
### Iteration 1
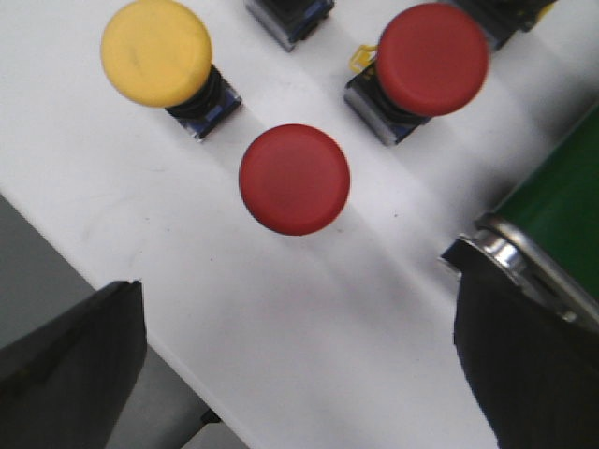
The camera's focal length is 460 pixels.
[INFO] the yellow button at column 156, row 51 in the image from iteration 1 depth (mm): 159

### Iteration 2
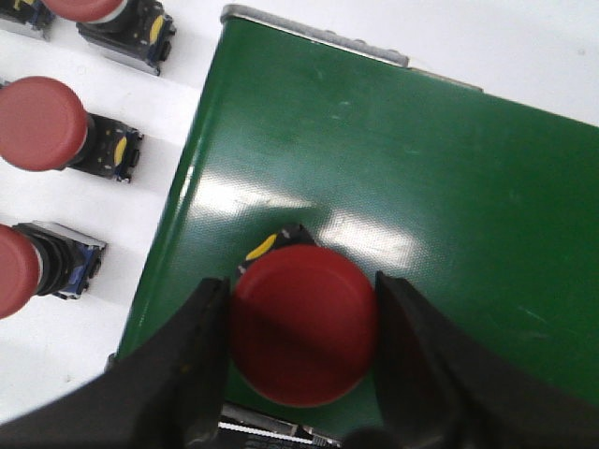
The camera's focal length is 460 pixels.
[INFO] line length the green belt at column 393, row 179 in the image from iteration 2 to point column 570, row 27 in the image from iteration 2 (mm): 166

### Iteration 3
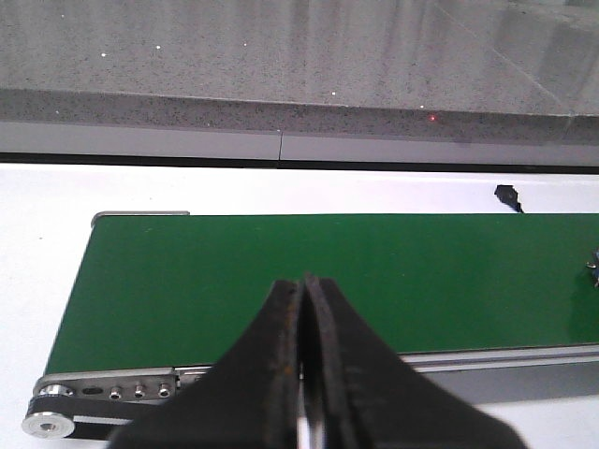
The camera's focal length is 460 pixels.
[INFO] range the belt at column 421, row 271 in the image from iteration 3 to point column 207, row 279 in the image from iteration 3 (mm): 174
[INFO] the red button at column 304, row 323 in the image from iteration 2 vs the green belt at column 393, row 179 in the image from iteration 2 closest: red button
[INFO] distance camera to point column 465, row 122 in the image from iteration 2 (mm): 190
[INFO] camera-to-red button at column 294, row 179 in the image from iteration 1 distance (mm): 157
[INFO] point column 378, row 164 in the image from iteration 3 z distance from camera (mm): 638
